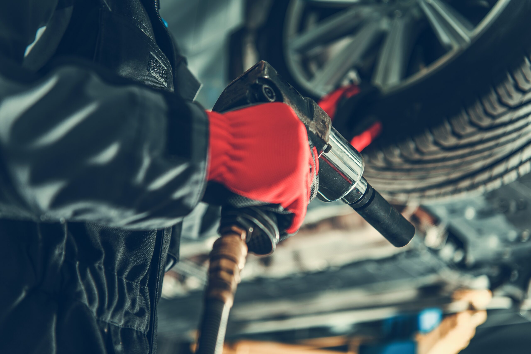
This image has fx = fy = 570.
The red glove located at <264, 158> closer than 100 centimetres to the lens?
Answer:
yes
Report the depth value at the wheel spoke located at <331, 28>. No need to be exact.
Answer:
112 centimetres from the camera.
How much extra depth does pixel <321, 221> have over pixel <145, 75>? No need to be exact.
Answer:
Just about 70 centimetres.
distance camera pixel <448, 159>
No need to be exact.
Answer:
Depth: 93 centimetres.
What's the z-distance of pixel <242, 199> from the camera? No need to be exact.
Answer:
The depth is 52 centimetres.
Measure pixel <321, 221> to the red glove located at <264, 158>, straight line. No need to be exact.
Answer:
roughly 81 centimetres
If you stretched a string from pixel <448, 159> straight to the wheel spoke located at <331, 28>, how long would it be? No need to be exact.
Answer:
roughly 36 centimetres
